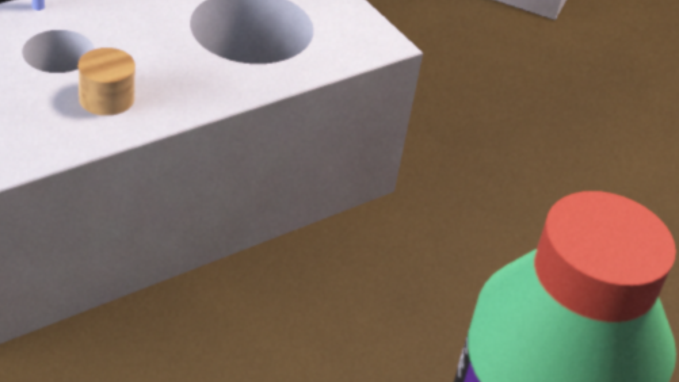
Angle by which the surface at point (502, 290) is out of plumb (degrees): 29
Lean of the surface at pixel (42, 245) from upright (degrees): 0
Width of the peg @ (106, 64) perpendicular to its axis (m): 0.017
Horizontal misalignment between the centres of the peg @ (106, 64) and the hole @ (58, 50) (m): 0.029
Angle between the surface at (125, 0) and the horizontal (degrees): 0
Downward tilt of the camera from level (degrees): 43
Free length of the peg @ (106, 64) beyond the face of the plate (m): 0.013
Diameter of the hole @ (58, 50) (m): 0.023
